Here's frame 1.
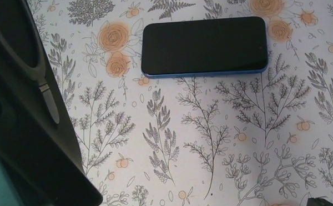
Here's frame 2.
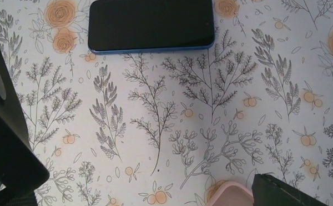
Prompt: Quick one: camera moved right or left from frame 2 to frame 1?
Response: left

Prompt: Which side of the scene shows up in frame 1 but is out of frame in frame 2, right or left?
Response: left

